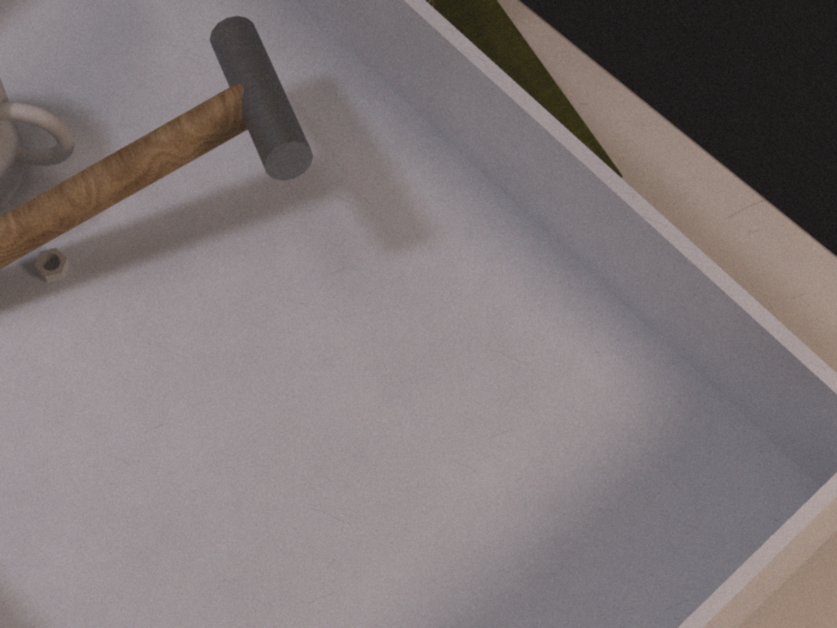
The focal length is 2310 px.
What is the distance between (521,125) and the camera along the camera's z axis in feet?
4.05

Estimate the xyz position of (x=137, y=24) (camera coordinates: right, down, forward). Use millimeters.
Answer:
(-166, -171, 1370)

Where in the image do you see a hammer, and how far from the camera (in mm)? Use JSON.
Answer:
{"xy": [175, 145], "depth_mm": 1255}

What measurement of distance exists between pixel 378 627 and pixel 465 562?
58 millimetres

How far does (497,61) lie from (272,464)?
0.918ft

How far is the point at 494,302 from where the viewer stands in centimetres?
130.0

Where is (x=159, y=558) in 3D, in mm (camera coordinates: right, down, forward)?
(-139, 131, 1244)

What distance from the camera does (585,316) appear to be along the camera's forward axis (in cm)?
129.7

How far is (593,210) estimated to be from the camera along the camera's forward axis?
1237mm

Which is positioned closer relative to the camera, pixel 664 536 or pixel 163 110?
pixel 664 536

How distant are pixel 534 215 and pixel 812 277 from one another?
0.16m

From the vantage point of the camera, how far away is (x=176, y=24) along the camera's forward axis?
137.0cm

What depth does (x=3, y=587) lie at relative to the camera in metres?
1.24

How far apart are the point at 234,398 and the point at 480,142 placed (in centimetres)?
19.9

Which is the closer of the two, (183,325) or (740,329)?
(740,329)

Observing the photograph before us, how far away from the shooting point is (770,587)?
1208 mm

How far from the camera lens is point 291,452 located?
126.7 centimetres
